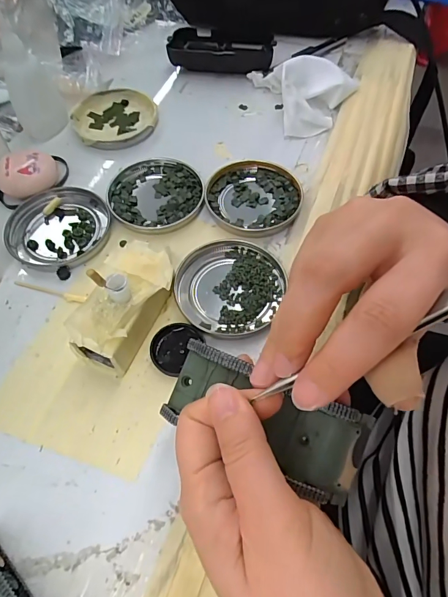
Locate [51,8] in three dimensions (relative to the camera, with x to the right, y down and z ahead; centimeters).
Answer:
(-19.1, -32.2, 43.2)

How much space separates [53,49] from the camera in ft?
1.463

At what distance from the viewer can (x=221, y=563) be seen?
0.455 ft

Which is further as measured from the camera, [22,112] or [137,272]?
[22,112]

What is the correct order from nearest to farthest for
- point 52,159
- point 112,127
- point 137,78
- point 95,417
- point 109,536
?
point 109,536 → point 95,417 → point 52,159 → point 112,127 → point 137,78

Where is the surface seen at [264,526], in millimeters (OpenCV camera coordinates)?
(14, 78, 134)

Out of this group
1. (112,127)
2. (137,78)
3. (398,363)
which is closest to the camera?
(398,363)

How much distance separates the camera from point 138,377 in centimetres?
25.2

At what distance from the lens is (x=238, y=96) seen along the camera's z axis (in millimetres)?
404

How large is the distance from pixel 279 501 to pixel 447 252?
0.354 ft

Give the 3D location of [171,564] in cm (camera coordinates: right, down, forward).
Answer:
(-2.8, 13.8, 20.2)

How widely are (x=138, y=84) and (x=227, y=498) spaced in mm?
443

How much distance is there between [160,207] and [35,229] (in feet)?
0.334

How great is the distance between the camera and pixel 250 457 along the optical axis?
147 mm

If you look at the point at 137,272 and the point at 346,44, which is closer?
the point at 137,272

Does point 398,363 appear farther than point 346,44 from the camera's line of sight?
No

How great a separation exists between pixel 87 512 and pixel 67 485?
0.019 meters

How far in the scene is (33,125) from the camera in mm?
361

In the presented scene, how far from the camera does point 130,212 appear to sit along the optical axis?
1.045 feet

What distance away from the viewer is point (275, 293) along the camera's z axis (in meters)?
0.284

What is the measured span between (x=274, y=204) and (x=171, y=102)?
6.87 inches

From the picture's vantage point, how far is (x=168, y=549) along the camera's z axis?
0.205 metres

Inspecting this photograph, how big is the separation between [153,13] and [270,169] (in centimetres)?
28.9
